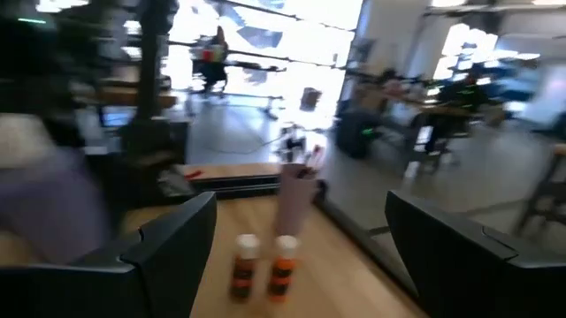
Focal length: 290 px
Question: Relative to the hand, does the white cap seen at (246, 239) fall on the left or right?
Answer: left

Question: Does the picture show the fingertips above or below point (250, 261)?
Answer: above

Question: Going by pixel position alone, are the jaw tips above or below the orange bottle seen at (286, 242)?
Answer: above

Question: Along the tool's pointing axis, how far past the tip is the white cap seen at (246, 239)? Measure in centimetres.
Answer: 22.6 cm

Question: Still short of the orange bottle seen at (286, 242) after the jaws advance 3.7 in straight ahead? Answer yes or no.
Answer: yes

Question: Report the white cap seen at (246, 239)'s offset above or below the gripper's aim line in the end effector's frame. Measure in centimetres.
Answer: 18.5 cm down

